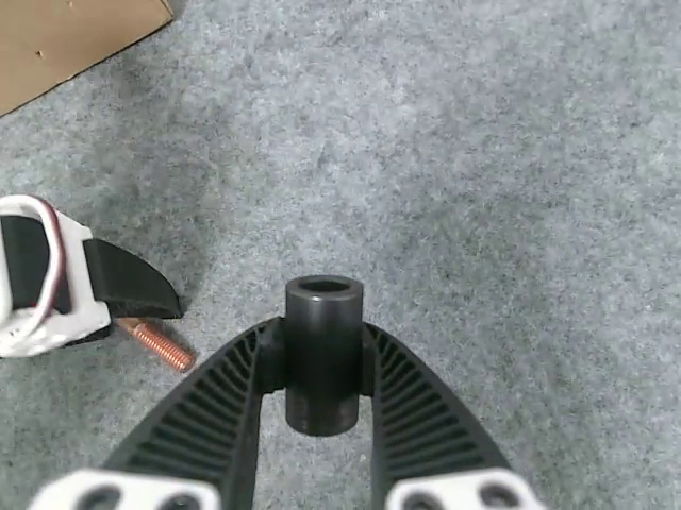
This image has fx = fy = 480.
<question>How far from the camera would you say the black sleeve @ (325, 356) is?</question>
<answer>Roughly 4.6 inches from the viewpoint.</answer>
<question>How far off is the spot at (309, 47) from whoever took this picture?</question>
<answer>Looks like 10.0 inches.</answer>
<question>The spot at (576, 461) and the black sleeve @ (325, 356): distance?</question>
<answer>About 5.5 inches.</answer>
